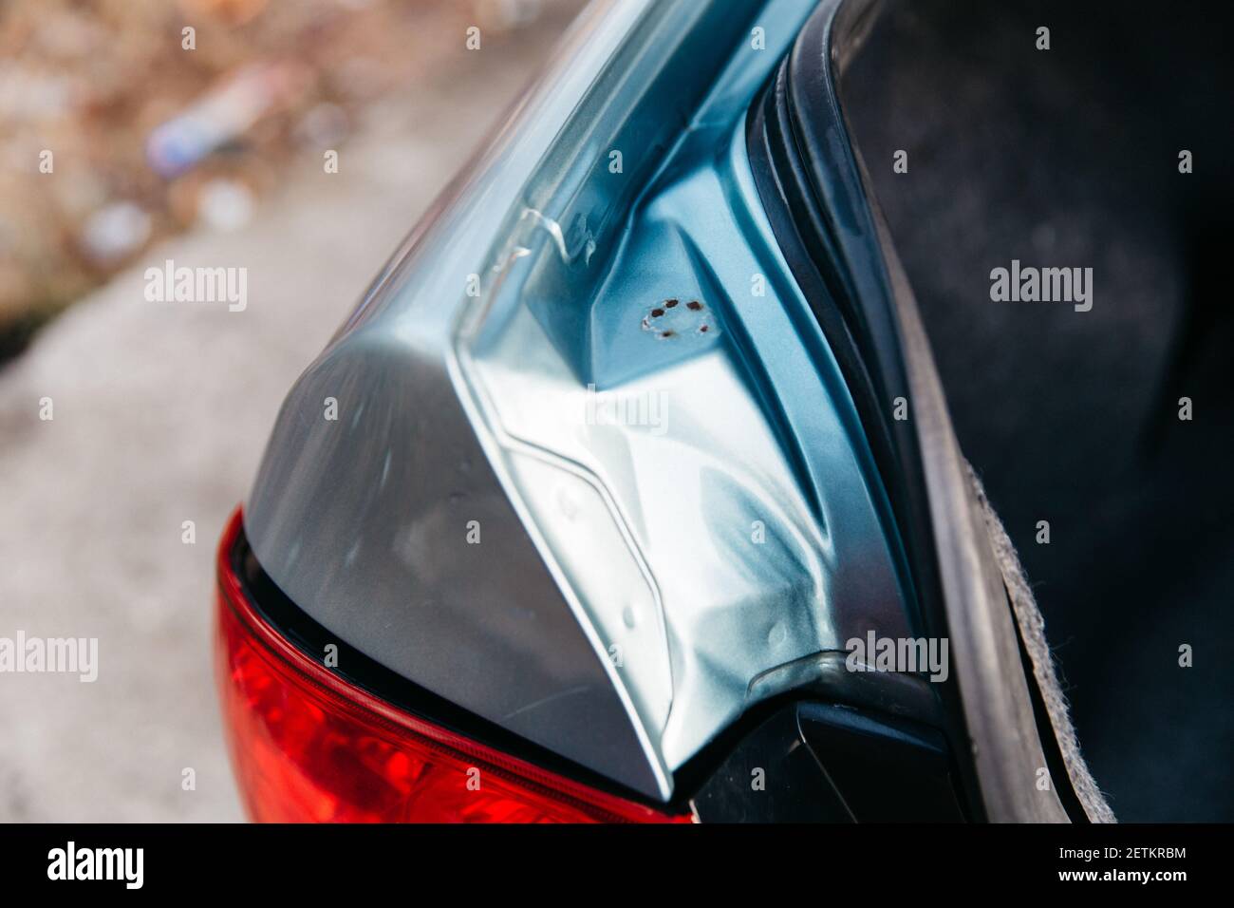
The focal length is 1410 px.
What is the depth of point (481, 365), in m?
0.708
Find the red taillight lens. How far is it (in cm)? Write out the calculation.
Position in the image: (364, 744)
Edges: (220, 681), (686, 818)
Size in pixels = sqrt((686 - 220)^2 + (818 - 681)^2) = 486 px
Real size: about 27.0 cm
Depth = focal length * real size / size in pixels = 1410 * 27.0 / 486 = 78.3 cm
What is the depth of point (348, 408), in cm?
74.1
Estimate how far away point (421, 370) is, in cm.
70.7
